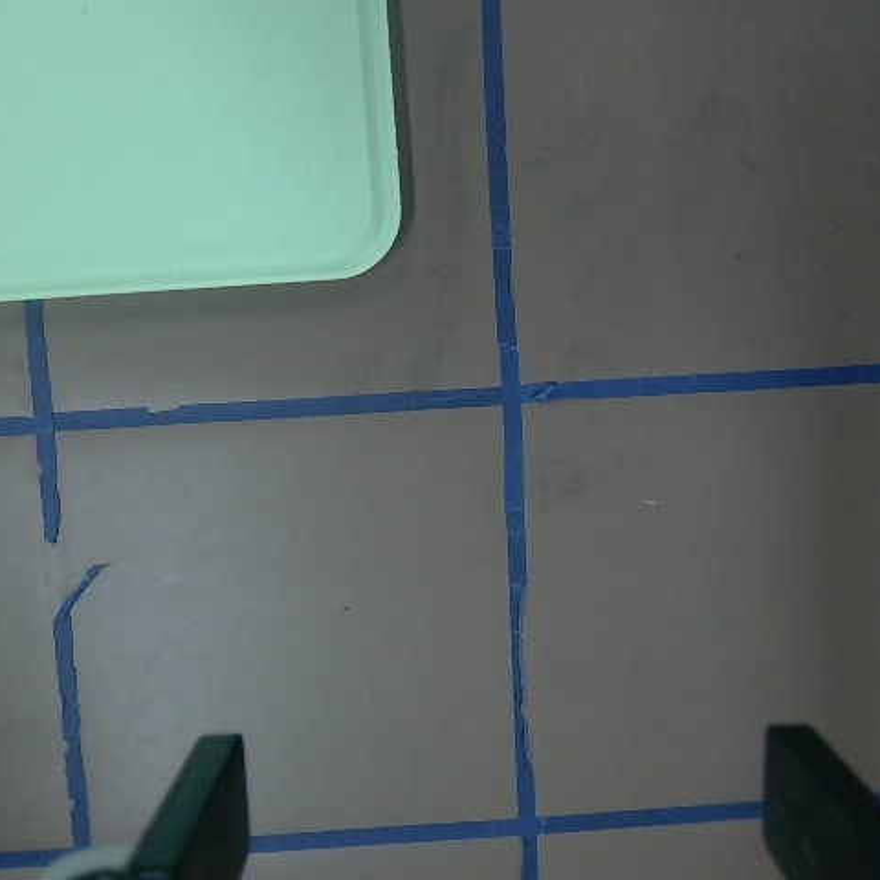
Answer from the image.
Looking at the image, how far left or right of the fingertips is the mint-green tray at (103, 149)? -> Left by 7.2 in
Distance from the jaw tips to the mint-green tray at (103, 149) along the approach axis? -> 11.2 in
